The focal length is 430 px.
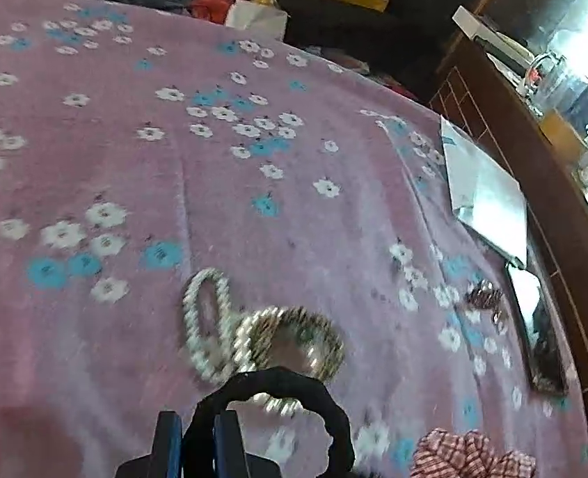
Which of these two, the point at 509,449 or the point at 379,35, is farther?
the point at 379,35

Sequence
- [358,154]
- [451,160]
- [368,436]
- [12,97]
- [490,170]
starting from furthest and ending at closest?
[490,170] → [451,160] → [358,154] → [12,97] → [368,436]

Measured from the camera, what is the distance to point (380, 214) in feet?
1.37

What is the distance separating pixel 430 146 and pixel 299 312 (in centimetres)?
38.9

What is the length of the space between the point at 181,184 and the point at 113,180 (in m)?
0.05

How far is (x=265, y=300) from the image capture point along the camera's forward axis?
0.29m

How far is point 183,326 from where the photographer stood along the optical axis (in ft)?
0.84

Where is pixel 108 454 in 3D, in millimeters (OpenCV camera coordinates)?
(-94, 112, 187)

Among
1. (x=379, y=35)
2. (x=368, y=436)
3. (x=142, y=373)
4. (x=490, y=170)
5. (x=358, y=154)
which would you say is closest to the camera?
(x=142, y=373)

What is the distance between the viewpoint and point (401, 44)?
121.4 cm

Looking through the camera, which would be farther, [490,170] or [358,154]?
[490,170]

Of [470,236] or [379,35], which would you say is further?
[379,35]

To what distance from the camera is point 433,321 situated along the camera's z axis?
1.187 feet

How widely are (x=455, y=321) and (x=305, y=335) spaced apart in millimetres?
175

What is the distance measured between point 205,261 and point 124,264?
0.188 ft

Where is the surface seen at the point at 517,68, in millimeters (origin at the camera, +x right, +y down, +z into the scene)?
(605, -463, 959)

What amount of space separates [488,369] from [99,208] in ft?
1.19

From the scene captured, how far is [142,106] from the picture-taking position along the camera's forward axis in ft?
1.22

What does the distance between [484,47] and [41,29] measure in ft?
3.36

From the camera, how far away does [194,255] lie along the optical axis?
29.2 centimetres

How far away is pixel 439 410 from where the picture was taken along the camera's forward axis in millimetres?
306

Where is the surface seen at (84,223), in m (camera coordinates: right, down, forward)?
(-0.142, -0.014, 0.268)

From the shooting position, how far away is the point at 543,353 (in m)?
0.42
